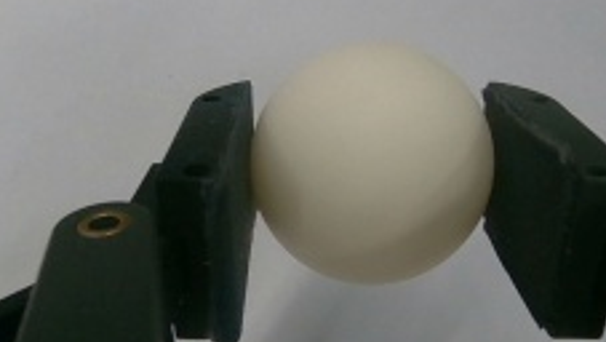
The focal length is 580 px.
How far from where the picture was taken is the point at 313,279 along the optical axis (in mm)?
158

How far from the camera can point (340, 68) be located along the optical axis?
0.10 metres

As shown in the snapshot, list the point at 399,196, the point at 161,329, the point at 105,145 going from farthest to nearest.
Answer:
the point at 105,145, the point at 399,196, the point at 161,329

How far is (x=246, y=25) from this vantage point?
197 mm

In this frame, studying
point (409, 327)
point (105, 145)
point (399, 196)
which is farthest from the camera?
point (105, 145)

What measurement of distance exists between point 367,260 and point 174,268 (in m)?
0.03

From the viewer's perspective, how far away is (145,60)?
0.618ft

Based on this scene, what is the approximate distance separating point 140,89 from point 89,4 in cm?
4.0

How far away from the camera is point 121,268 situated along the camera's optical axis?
7.1 cm

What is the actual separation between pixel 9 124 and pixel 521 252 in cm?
15.1

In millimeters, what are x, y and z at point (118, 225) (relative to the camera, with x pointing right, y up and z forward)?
(-25, -7, 80)

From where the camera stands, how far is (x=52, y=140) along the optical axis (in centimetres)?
17.4

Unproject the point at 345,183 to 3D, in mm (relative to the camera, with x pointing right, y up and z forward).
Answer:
(7, -2, 95)

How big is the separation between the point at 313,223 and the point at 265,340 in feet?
0.21

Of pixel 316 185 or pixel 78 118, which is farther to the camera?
pixel 78 118

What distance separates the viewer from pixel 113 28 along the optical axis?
19.4cm

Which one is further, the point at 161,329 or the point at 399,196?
the point at 399,196

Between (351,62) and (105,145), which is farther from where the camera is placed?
(105,145)

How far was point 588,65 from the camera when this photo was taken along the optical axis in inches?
7.73

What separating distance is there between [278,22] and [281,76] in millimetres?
22

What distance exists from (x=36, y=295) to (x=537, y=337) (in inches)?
5.16

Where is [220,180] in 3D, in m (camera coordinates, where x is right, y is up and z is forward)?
(-0.012, -0.001, 0.083)

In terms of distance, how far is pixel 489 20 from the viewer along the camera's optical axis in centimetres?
20.3
